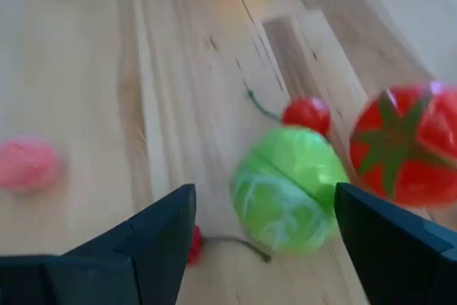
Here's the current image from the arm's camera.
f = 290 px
Query: Suppose a tracker confused the two and placed the red tomato at column 422, row 145 at the green cabbage ball at column 290, row 189's location. In the image, is its error toward the left or right?
Result: left
Query: Dragging a cursor across the photo from the right edge to the left edge, which would it pass first, the pink fruit at column 21, row 163 or the red tomato at column 422, row 145?
Result: the red tomato
Query: If this photo were printed on clear film and viewed from the back, would the pink fruit at column 21, row 163 be on the left or right of the small red berry at column 305, row 113?
Result: right
